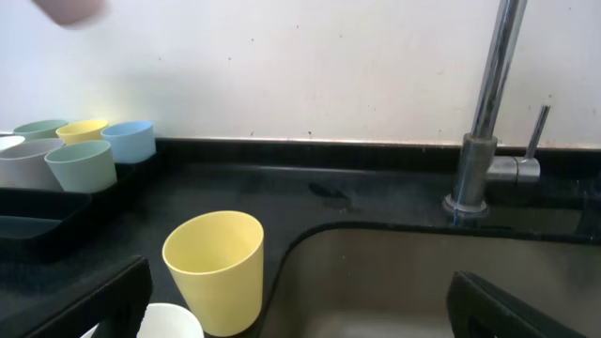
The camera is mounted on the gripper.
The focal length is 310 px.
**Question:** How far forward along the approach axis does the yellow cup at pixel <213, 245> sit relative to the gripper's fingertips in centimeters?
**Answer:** Something like 14.1 cm.

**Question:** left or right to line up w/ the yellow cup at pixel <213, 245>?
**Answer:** Confirmed: left.

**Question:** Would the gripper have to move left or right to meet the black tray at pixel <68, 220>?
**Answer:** I'd say left.

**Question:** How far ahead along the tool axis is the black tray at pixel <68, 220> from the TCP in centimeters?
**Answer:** Roughly 20.7 cm ahead of the tips.

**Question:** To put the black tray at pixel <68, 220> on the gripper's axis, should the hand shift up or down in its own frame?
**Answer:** You'd move down.

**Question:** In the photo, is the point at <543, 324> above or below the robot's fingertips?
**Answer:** The point at <543, 324> appears below the robot's fingertips in the photo.

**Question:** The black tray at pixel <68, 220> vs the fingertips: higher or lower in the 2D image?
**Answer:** In the 2D image, the black tray at pixel <68, 220> appears higher than the fingertips.

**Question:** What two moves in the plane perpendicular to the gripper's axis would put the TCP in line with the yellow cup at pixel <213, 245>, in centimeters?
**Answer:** You'd move 8.0 cm left and 11.3 cm down.

